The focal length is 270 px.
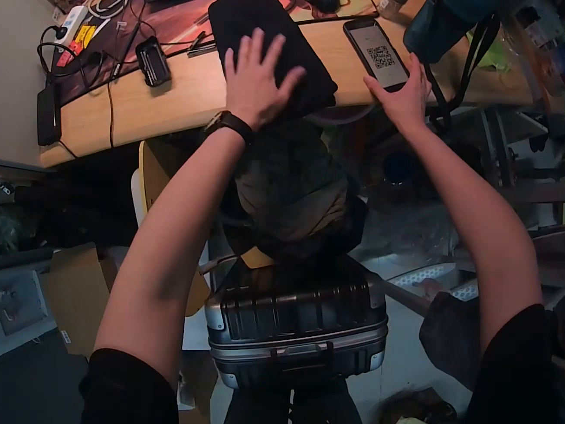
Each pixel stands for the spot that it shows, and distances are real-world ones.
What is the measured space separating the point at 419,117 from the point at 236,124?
283 mm

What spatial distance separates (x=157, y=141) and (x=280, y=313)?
20.60 inches

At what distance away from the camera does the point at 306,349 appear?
1.712 feet

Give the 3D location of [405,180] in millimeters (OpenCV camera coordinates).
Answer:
(535, -129, 1067)

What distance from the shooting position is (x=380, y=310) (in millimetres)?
552

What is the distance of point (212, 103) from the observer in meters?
0.450

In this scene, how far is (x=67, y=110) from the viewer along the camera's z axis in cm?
41.3

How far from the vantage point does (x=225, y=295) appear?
1.899ft

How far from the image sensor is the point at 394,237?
1.147m

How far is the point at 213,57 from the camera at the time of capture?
433 millimetres

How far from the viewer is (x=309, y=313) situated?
535 mm

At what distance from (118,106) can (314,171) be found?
431mm

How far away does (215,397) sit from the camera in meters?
1.011

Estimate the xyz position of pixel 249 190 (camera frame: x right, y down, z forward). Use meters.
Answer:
(-0.071, -0.046, 0.572)

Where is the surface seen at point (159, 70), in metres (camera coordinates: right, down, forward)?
(-0.232, -0.266, 0.413)
